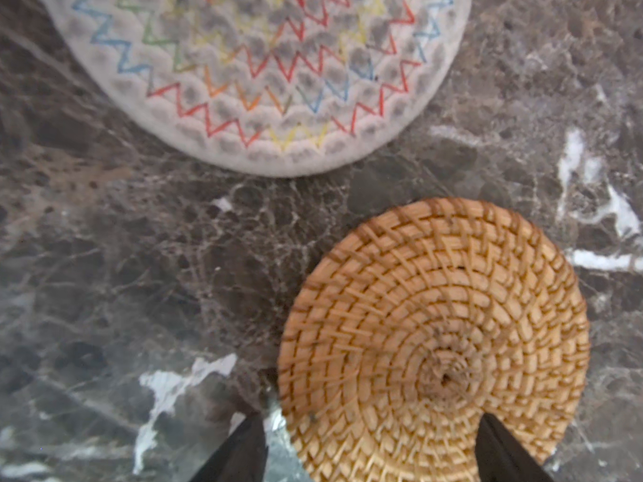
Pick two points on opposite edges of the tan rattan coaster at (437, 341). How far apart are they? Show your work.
Actual size ~ 10.5 cm
Edge pixels: (297, 456), (565, 260)
Size in the image = sqrt((565 - 297)**2 + (456 - 260)**2) = 332 px
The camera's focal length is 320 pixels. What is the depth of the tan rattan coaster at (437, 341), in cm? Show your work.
Depth = focal length * actual size / size in the image = 320 * 10.5 / 332 = 10.1 cm
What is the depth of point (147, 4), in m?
0.074
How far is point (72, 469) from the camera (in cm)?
9.5
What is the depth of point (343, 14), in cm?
8.1
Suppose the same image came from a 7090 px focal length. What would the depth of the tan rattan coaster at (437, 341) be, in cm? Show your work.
Depth = focal length * actual size / size in the image = 7090 * 10.5 / 332 = 224.2 cm
